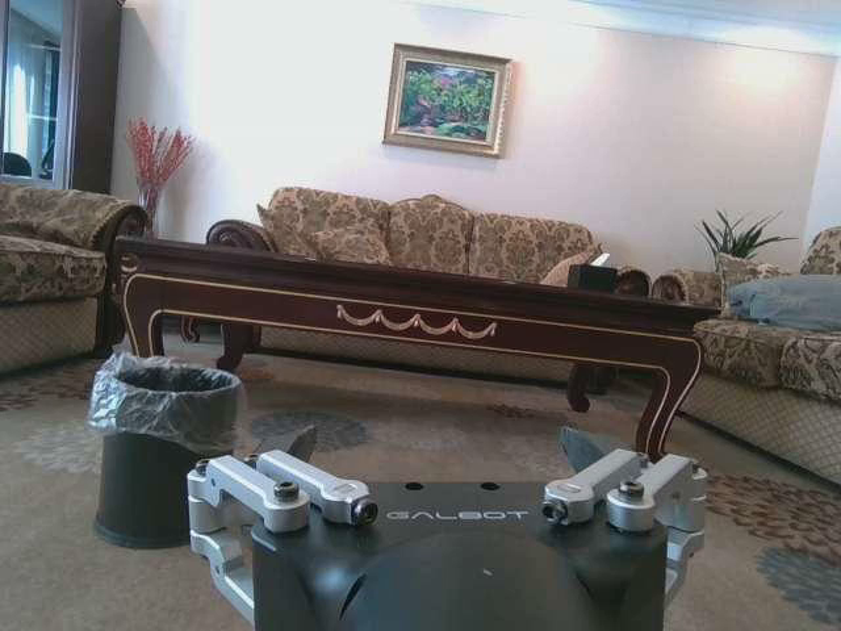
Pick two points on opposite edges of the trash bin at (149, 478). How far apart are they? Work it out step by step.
Actual span ~ 33.6 cm
Endpoints: (133, 547), (176, 362)
Span in the image = sqrt((176 - 133)**2 + (547 - 362)**2) = 190 px
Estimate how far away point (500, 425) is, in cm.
183.7
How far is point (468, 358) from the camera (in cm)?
257.7
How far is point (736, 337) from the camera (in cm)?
185.7
